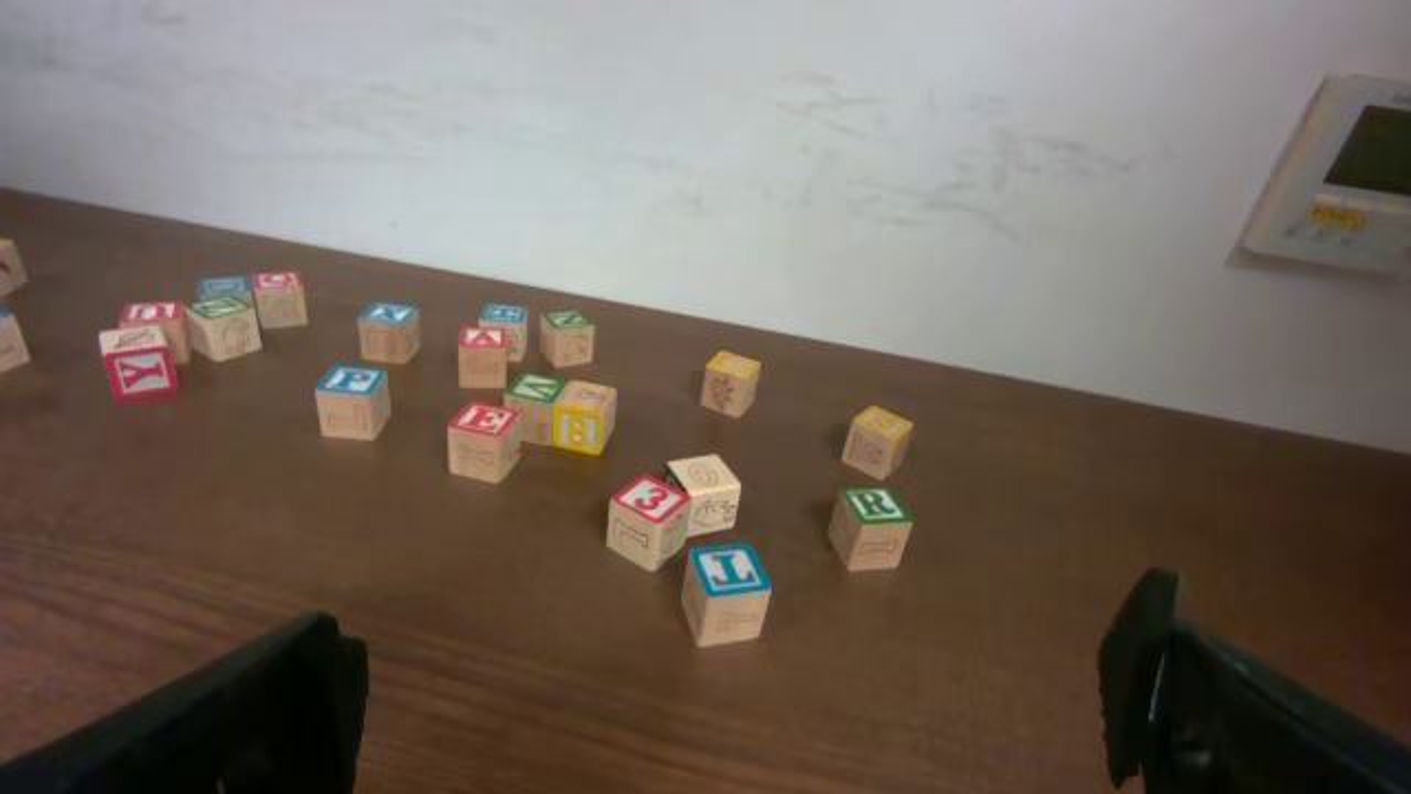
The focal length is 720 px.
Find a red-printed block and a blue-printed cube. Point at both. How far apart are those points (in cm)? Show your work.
Red-printed block: at (139, 362), depth ≈ 40.9 cm
Blue-printed cube: at (356, 393), depth ≈ 39.6 cm
Offset in the image plane ≈ 13.3 cm
Depth offset = 40.9 − 39.6 = 1.3 cm
Total distance = √(offset in the image plane² + depth offset²) = √(13.3² + 1.3²) = 13.4 cm
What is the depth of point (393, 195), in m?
0.624
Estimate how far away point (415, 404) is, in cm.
45.2
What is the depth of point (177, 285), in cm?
55.0
